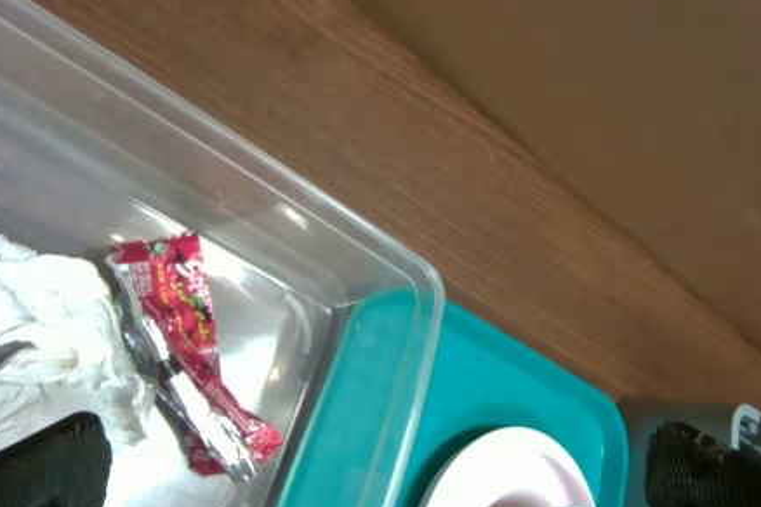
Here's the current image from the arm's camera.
Q1. If I want the fingers aimed exactly at the round white plate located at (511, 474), how do I shift them without going forward?
A1. 10 centimetres to the right, 27 centimetres down

Q2. Relative to my gripper, is the red wrapper located at (164, 261) on the left or the right?
A2. Left

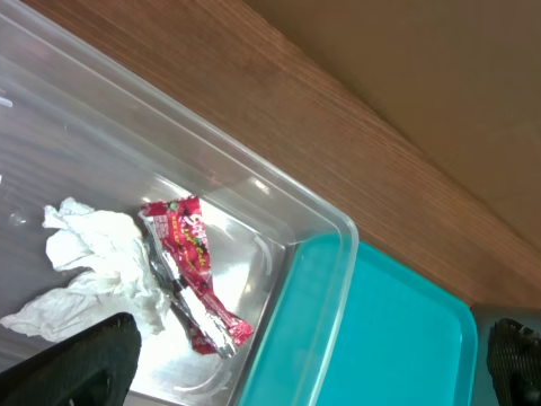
Q3. Relative to my gripper, is the white napkin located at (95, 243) on the left or the right?
A3. Left

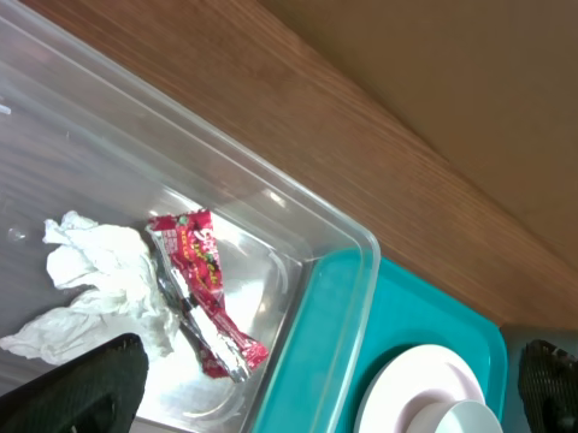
Q4. Relative to my gripper, is the white napkin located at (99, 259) on the left or the right?
A4. Left

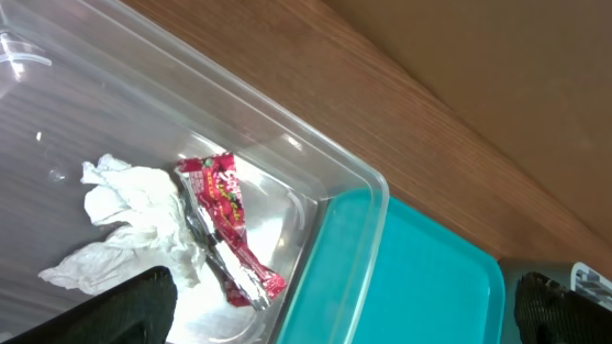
Q5. Relative to my gripper, is the white napkin located at (132, 198) on the left or the right?
A5. Left

